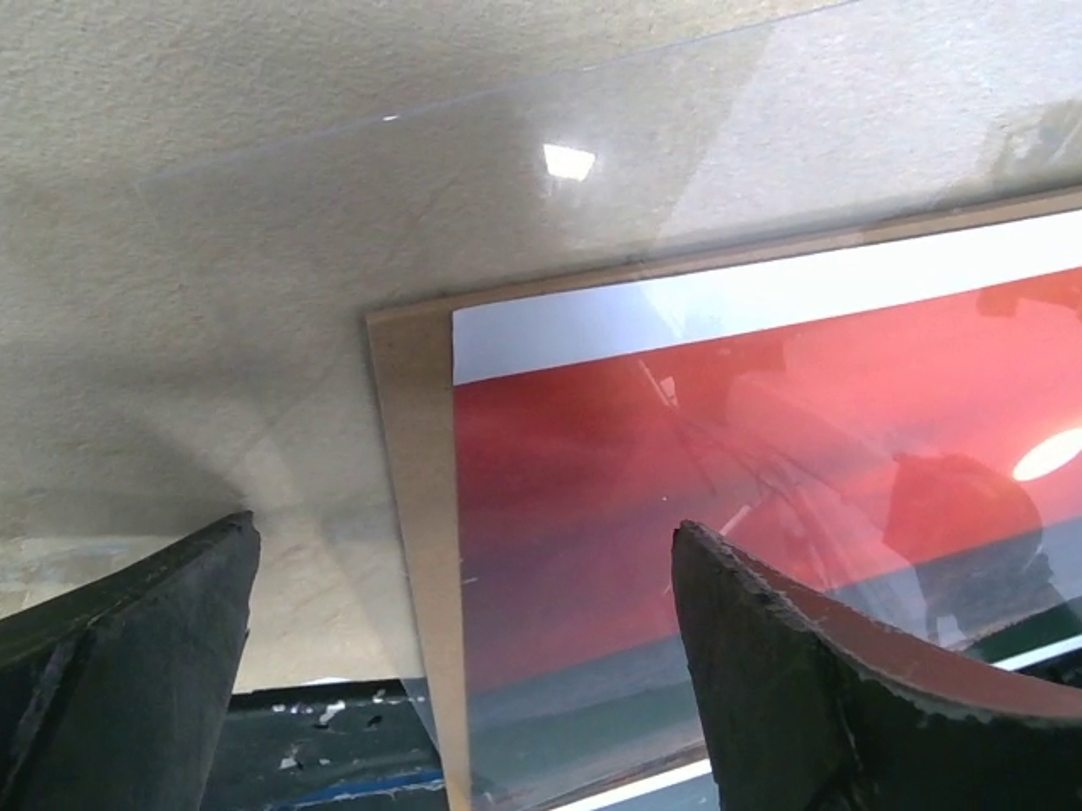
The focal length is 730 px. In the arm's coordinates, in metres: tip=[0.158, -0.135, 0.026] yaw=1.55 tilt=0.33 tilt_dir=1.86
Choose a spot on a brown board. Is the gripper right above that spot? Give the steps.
Brown board: at (415, 489)
Where the gripper would land: (451, 490)
Error right in the picture: about -0.008 m
Error up in the picture: about 0.003 m
Picture right, in the arm's axes = (cos(yaw), sin(yaw)) = (cos(1.55), sin(1.55)) = (0.021, 1.000)
Picture up, in the arm's axes = (-sin(yaw), cos(yaw)) = (-1.000, 0.021)
Move = error right * picture right + error up * picture up = -0.008 * (0.021, 1.000) + 0.003 * (-1.000, 0.021) = (-0.003, -0.008) m
Target = tip + move = (0.158, -0.135) + (-0.003, -0.008) = (0.155, -0.143) m
Length of the move = sqrt((-0.003)^2 + (-0.008)^2) = 0.009 m
Lined up (within 0.02 m)? 0.009 < 0.02, so yes
